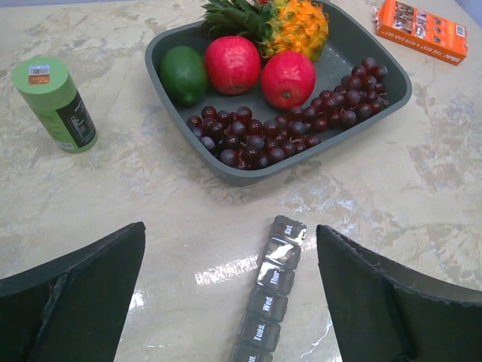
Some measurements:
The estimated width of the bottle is 5 cm.
